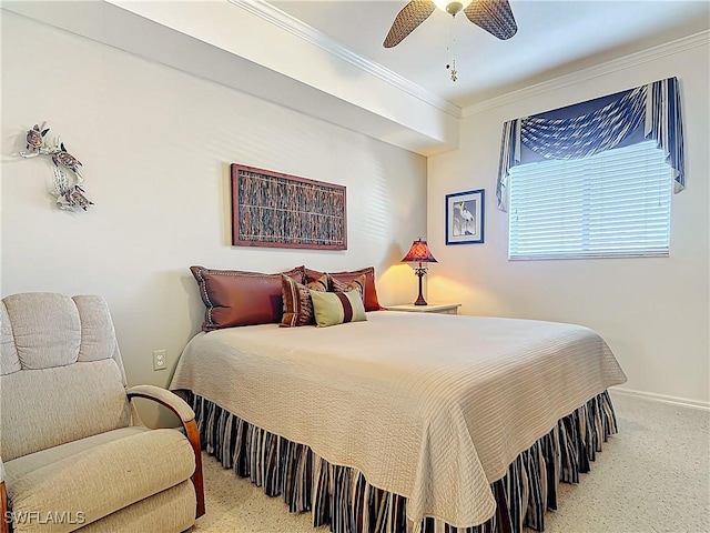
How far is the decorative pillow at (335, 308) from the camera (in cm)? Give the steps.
Edge pixels: (312, 308), (364, 308)
Actual span ≈ 34.9 cm
Apparent span = 364 - 312 = 52 px
Focal length ≈ 390 px
Depth = focal length * actual span / apparent span = 390 * 34.9 / 52 = 261.8 cm
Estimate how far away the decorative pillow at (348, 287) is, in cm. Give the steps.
Edge pixels: (328, 282), (364, 282)
Actual span ≈ 27.7 cm
Apparent span = 364 - 328 = 36 px
Depth = focal length * actual span / apparent span = 390 * 27.7 / 36 = 300.1 cm
